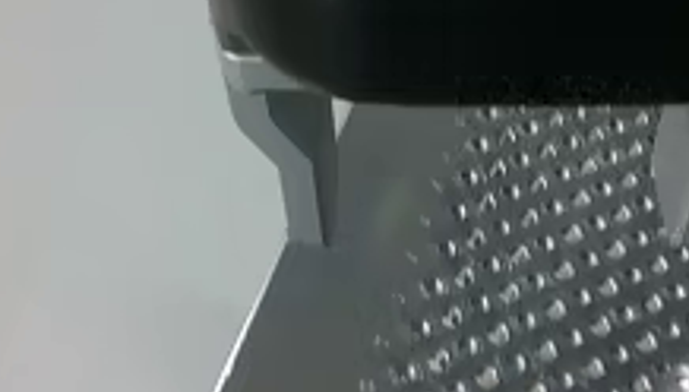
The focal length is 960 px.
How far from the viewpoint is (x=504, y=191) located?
0.420 metres

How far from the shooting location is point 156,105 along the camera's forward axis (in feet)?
1.376

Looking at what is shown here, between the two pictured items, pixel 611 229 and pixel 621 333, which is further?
pixel 611 229

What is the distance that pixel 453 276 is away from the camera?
392 mm

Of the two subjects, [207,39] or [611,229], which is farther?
[207,39]

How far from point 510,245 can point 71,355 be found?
0.585 feet

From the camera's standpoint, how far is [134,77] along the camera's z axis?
426 millimetres

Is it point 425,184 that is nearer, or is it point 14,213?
point 14,213

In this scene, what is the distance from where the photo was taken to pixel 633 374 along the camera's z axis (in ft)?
1.244

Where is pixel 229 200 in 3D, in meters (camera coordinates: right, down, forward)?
(-0.047, 0.002, 0.397)

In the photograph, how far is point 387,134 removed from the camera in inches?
16.78

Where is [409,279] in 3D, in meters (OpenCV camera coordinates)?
(0.026, 0.034, 0.388)

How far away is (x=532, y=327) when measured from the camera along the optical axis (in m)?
0.384

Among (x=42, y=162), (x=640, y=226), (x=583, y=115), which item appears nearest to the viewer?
(x=42, y=162)

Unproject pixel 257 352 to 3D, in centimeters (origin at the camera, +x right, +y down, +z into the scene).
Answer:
(-3.2, 5.8, 36.2)

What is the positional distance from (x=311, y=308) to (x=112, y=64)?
144 millimetres

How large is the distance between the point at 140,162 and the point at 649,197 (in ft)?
0.736

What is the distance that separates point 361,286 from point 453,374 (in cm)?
5.0

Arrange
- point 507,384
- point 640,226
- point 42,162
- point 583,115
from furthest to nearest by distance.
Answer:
point 583,115 > point 640,226 > point 42,162 > point 507,384

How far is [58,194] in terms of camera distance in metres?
0.387

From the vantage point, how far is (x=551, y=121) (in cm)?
44.7

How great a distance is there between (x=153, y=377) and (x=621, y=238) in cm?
20.5

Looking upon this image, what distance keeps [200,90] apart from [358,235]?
0.099m
